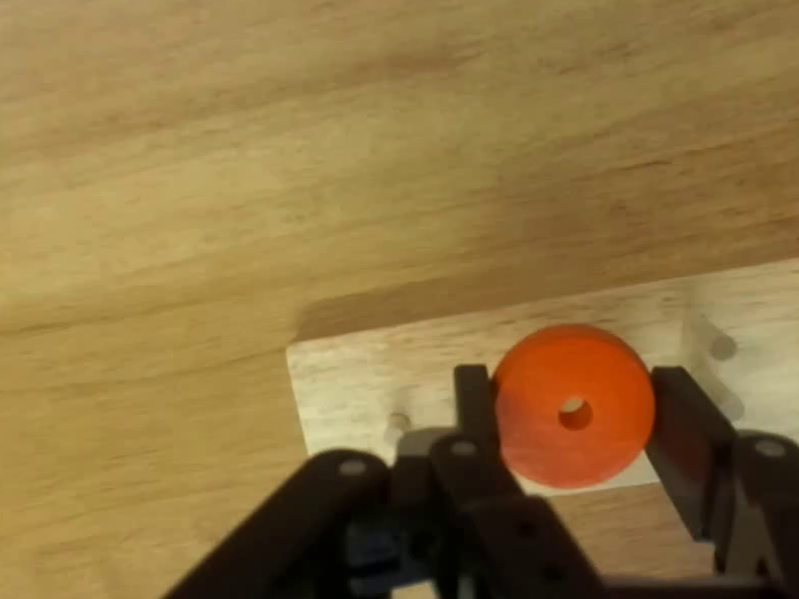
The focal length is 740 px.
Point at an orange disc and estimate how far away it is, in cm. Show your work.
Position in the image: (573, 384)
Endpoints: (563, 326), (587, 486)
Apparent size = √((587 - 563)² + (486 - 326)²) = 162 px
Physical size ≈ 3.4 cm
Depth = focal length · physical size / apparent size = 740 · 3.4 / 162 = 15.5 cm
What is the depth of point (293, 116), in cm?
20.0
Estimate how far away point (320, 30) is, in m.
0.195
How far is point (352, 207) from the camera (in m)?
0.203
